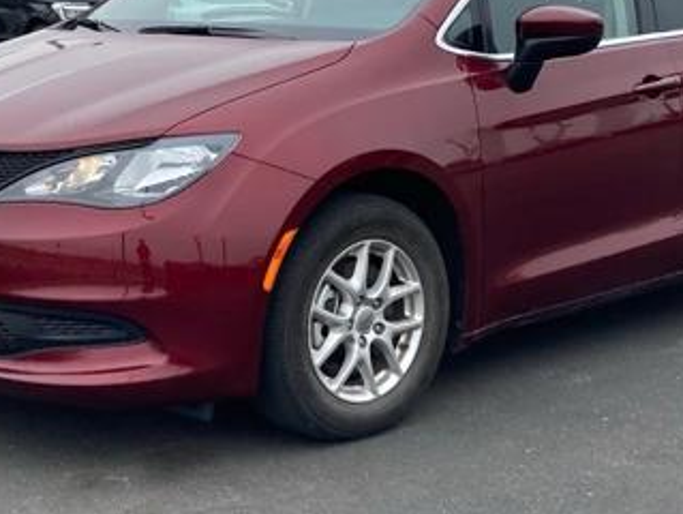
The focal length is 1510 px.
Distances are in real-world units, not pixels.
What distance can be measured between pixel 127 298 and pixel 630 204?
2028 millimetres

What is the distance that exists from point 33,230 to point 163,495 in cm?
80

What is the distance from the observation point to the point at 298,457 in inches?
175

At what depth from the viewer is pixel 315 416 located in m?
4.40

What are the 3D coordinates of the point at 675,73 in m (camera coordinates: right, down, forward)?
(1.21, -0.66, 5.43)

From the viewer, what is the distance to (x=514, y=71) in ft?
16.0

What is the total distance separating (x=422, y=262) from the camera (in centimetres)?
462

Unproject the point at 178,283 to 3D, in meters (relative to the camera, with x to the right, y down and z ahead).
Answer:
(-0.44, 0.07, 4.09)

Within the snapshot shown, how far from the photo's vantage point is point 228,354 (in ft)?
13.7

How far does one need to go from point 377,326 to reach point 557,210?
2.78 feet

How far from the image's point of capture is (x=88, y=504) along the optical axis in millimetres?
4077

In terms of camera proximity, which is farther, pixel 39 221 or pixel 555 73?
pixel 555 73

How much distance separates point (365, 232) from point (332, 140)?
30cm

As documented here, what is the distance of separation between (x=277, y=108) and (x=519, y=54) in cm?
97

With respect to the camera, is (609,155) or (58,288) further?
(609,155)

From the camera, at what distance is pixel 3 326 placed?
4.17 meters

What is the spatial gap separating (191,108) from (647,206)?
1.92 metres

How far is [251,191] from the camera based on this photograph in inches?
163

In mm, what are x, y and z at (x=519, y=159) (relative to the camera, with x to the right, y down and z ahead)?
(572, -313, 4850)

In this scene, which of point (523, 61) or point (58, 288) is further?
point (523, 61)

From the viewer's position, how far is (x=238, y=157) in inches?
164
